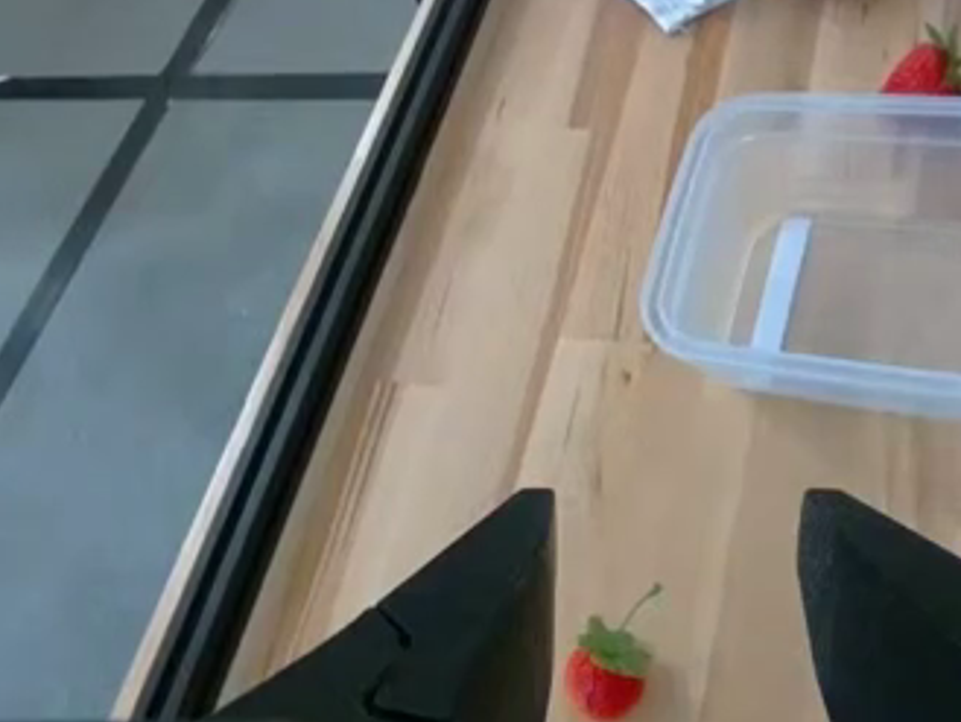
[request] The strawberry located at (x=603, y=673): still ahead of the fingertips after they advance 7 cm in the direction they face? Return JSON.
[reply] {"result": true}
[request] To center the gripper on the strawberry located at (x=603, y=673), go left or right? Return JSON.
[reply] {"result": "left"}
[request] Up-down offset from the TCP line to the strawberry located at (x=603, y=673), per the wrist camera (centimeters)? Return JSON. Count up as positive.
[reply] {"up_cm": -14.6}
